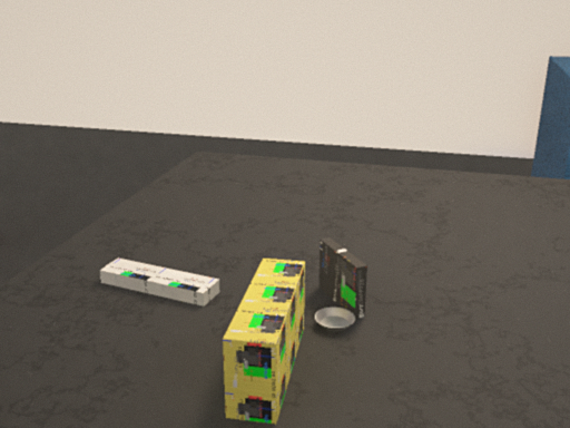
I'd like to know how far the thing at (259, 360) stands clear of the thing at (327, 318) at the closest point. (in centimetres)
2
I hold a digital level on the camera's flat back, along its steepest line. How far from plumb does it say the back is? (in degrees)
21
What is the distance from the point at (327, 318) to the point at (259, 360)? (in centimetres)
28
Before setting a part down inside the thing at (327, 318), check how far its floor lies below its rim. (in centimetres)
1
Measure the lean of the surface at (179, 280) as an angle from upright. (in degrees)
90
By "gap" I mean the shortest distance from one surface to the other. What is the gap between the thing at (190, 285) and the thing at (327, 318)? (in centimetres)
19
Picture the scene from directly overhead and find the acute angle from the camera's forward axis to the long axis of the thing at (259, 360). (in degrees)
10
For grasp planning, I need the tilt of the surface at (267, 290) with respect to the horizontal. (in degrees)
0
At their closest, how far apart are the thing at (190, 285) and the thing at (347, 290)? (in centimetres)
18
